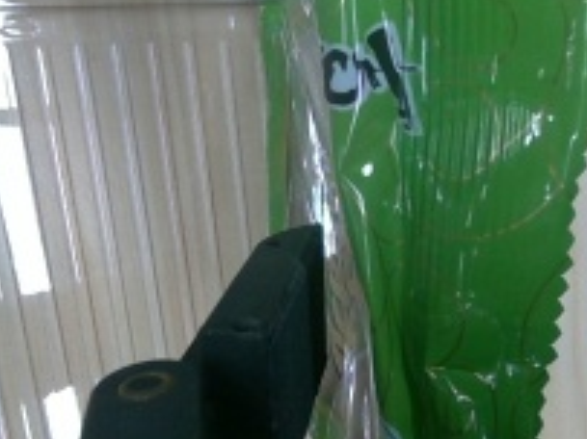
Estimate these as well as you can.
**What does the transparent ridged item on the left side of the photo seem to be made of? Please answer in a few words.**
Clear plastic

**Estimate the camera's range to point [238, 333]. (in cm) Just the number.**
7.2

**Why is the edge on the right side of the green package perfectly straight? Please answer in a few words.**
It is jagged, not straight.

**Distance of the green snack bag at pixel [455, 148] from the lens? (in cm) Just the number.**
6.9

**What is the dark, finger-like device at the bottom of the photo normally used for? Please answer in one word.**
Gripping

